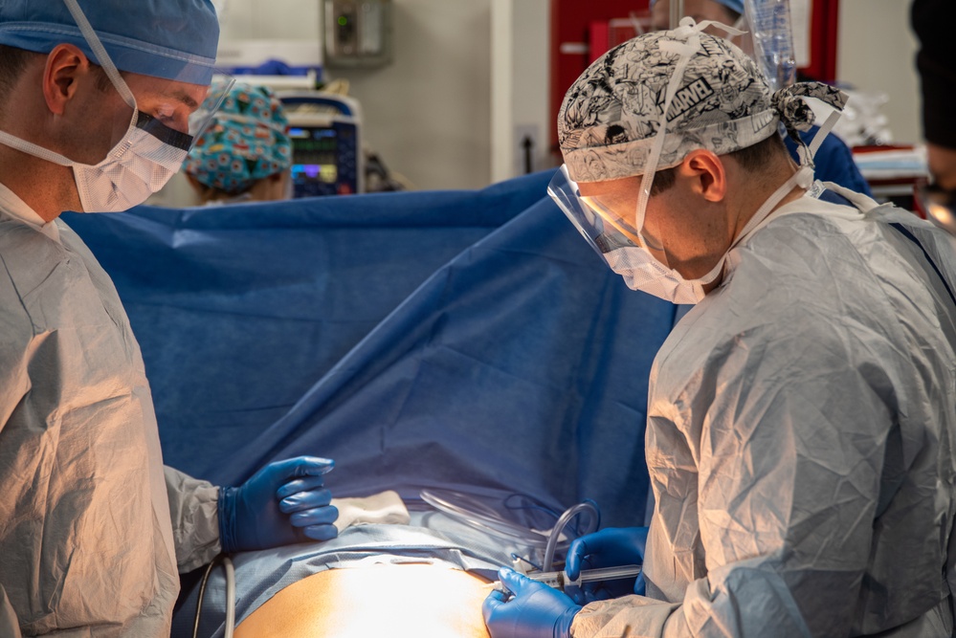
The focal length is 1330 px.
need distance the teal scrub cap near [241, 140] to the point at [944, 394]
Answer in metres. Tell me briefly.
Looks like 1.67m.
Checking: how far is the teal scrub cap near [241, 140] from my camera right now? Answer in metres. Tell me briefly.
Roughly 2.70m from the viewpoint.
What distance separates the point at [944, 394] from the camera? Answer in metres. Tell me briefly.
About 1.43m from the camera.
